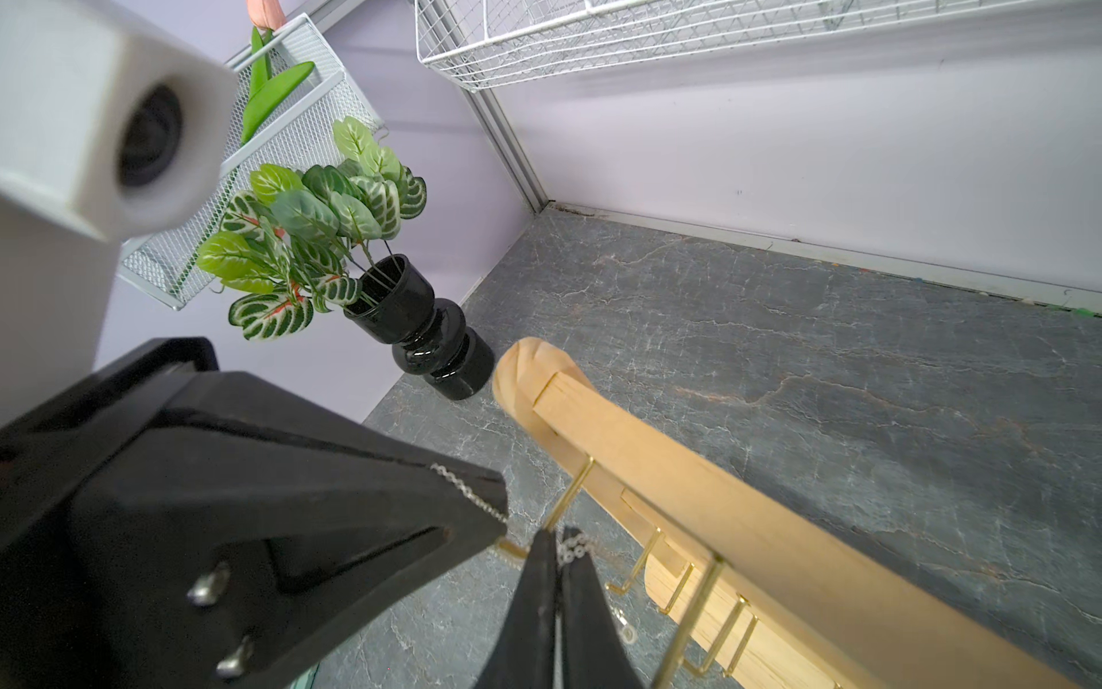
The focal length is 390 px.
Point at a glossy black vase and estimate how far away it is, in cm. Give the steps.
Pixel: (438, 350)
Edges: (364, 274), (481, 387)
Apparent size = √((481 − 364)² + (387 − 274)²) = 163 px
True size ≈ 19.5 cm
Distance from the camera = focal length × true size ÷ apparent size = 390 × 19.5 ÷ 163 = 46.7 cm
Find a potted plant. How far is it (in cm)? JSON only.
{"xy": [296, 225], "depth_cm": 36.4}
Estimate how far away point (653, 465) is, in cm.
9.7
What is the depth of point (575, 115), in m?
0.54
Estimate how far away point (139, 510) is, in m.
0.07
